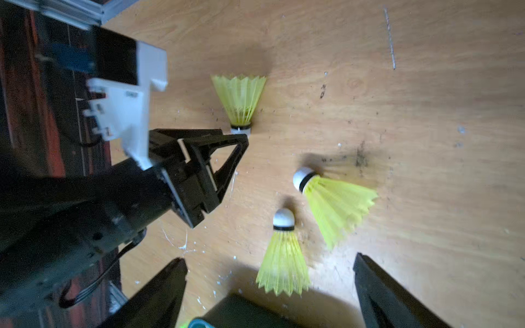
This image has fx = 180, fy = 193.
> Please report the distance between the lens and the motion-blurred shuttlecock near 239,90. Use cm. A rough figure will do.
The motion-blurred shuttlecock near 239,90 lies at roughly 22 centimeters from the camera.
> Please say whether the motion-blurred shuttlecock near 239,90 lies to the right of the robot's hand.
no
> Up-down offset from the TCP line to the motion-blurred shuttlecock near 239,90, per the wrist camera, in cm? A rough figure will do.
Looking through the wrist camera, the vertical separation between the gripper's forward line and the motion-blurred shuttlecock near 239,90 is 6 centimeters up.
